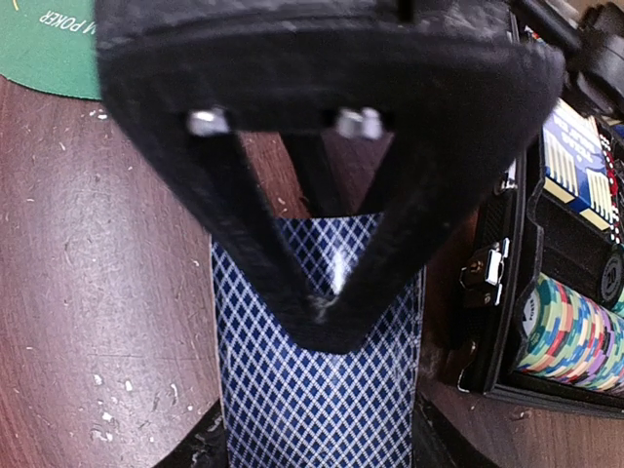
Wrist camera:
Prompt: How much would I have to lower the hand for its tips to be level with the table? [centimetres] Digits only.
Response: 2.3

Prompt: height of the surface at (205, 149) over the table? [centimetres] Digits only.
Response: 7.7

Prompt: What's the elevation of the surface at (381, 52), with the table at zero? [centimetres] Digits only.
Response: 10.1

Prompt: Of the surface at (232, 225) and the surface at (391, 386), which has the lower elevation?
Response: surface at (391, 386)

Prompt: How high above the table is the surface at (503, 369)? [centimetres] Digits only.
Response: 3.2

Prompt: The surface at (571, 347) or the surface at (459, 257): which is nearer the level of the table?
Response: surface at (459, 257)

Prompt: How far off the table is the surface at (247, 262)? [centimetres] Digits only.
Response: 5.8

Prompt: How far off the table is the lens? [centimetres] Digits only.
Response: 12.4

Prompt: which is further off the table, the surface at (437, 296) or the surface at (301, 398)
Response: surface at (301, 398)

